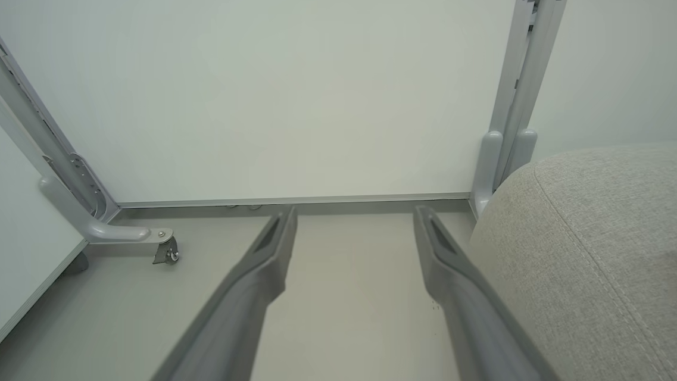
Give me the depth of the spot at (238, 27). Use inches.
Around 21.5 inches.
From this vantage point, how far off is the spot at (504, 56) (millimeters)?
Around 538 millimeters.
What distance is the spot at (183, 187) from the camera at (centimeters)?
Around 78.8 centimeters.
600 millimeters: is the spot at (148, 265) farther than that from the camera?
Yes.
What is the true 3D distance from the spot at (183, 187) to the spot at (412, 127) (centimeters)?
Around 60.7 centimeters.
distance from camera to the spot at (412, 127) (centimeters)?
Around 63.2 centimeters.
